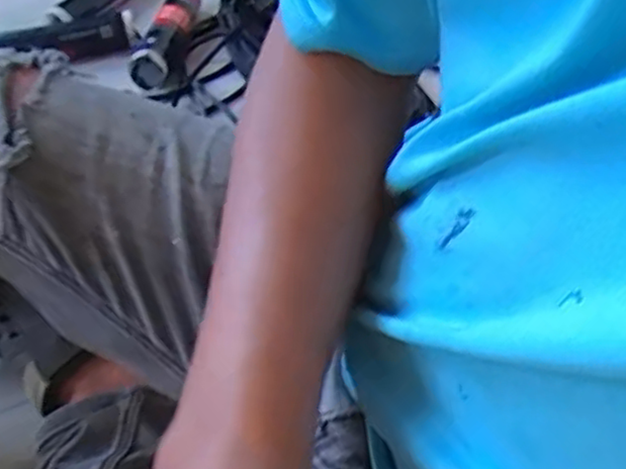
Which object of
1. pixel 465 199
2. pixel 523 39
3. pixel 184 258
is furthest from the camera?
pixel 184 258

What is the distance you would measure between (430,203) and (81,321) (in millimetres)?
263

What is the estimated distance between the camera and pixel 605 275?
199 mm

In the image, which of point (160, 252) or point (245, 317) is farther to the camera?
point (160, 252)

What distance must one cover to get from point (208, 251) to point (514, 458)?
9.04 inches

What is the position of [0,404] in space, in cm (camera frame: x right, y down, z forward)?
(-24.3, 13.2, 56.7)

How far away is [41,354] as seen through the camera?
0.510 metres

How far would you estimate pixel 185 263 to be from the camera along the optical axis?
41.1 cm

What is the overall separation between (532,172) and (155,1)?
0.969m

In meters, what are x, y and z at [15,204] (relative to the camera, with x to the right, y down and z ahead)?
(-0.172, -0.018, 0.417)

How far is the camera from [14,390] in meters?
0.572

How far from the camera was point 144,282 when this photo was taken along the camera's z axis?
0.414 metres

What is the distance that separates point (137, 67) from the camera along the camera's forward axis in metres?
0.862

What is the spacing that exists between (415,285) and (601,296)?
8.8 centimetres

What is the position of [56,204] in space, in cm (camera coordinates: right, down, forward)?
(-15.1, -1.8, 42.3)

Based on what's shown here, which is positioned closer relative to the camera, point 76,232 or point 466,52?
point 466,52

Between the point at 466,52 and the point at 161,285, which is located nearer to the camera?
the point at 466,52

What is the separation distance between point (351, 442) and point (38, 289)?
0.771 feet

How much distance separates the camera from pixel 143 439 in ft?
1.484

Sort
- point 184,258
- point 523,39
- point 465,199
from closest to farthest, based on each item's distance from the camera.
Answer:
point 523,39, point 465,199, point 184,258

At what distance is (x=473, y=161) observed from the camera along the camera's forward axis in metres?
0.244

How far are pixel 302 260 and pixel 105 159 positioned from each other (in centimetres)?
19.1

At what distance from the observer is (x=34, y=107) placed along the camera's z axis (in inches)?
17.19
